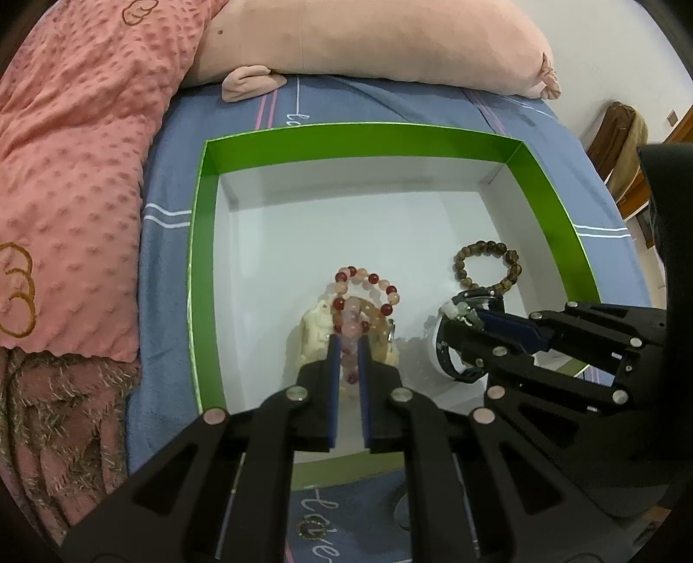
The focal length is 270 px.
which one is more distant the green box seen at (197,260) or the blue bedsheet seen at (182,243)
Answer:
the blue bedsheet
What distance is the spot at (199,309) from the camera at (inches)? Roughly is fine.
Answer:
5 inches
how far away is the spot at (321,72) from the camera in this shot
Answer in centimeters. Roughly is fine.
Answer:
28 centimeters
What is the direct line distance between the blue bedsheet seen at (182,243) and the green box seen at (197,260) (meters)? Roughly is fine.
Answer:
0.09 meters
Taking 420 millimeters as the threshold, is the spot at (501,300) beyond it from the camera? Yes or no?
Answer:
no
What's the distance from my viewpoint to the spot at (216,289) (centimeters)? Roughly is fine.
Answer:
15 centimeters
